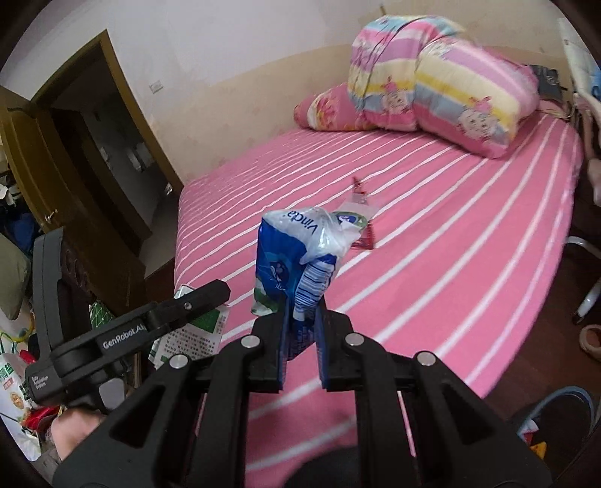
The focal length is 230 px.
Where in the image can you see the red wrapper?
[366,234]

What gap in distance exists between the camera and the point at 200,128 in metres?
1.430

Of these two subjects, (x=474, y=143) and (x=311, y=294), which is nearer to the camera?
(x=311, y=294)

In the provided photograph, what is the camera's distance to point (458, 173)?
0.427 metres

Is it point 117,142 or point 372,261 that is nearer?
point 372,261

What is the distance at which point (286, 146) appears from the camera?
1087 mm

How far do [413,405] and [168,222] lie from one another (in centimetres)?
305.1

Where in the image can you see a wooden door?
[49,188]

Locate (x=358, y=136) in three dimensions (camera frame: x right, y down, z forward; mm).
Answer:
(222, -401, 806)

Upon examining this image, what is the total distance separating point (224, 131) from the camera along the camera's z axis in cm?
152.1

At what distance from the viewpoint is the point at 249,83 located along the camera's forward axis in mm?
1423

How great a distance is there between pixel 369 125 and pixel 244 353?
912 millimetres

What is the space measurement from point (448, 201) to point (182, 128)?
5.508 feet

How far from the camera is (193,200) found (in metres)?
0.996

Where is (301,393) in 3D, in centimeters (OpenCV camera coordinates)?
(0.0, 17.8, 22.7)

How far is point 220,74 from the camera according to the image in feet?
4.238

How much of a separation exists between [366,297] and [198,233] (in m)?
0.549

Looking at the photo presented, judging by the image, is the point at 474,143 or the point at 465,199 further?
the point at 474,143

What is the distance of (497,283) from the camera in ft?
0.761
